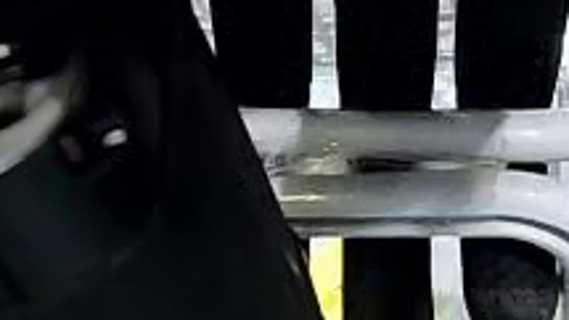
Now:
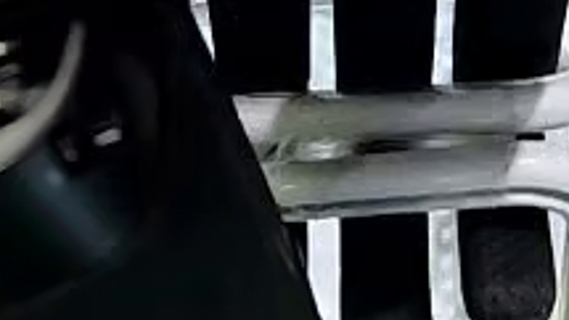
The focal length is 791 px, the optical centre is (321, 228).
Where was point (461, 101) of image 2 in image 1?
moved
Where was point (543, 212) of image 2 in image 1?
moved
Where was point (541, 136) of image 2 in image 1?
moved
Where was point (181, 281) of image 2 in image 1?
on the gripper
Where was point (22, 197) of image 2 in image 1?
on the gripper
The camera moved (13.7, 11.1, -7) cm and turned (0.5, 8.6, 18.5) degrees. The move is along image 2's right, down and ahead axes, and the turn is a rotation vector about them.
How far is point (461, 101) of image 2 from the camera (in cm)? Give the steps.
Same point in image 1: it moved, so can't triangulate
Depth by eye ≈ 11.4 cm
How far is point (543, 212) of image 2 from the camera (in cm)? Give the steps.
Same point in image 1: it moved, so can't triangulate
Depth by eye ≈ 12.3 cm
